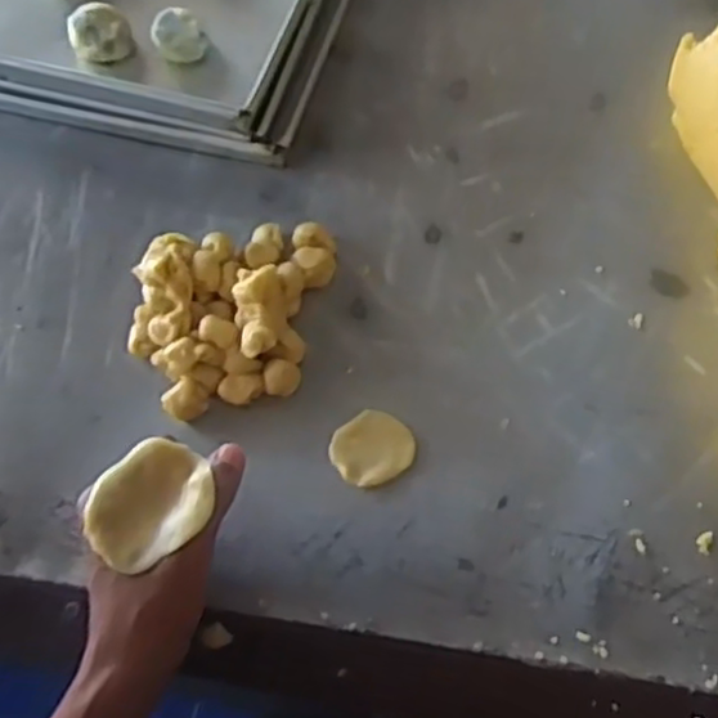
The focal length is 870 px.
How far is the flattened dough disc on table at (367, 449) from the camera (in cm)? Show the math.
Edges: (338, 474), (407, 426)
Physical span ≈ 5.0 cm
Span in pixels = √((407 - 338)² + (474 - 426)²) = 84 px
Depth = focal length × physical span / span in pixels = 870 × 5.0 / 84 = 51.8 cm
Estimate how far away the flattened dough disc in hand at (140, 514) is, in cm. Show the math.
Edges: (94, 554), (208, 459)
Physical span ≈ 7.1 cm
Span in pixels = √((208 - 94)² + (554 - 459)²) = 148 px
Depth = focal length × physical span / span in pixels = 870 × 7.1 / 148 = 41.7 cm
